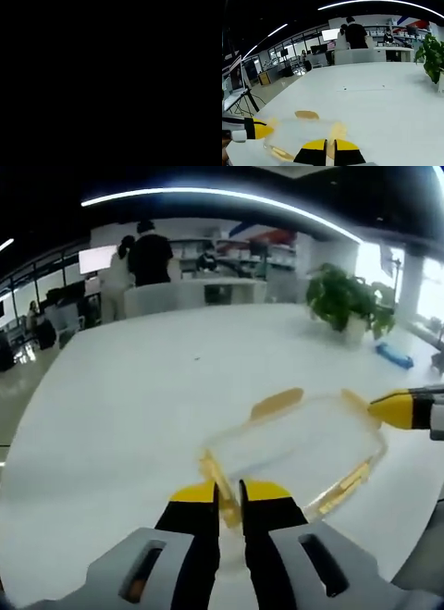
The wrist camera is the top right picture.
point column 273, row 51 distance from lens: 5.1m.
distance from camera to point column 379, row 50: 2.4m.
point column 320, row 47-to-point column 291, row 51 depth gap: 0.8m.
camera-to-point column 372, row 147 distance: 0.2m.
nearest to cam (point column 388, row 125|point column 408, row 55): Point column 388, row 125.
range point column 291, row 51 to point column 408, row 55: 5.7m.
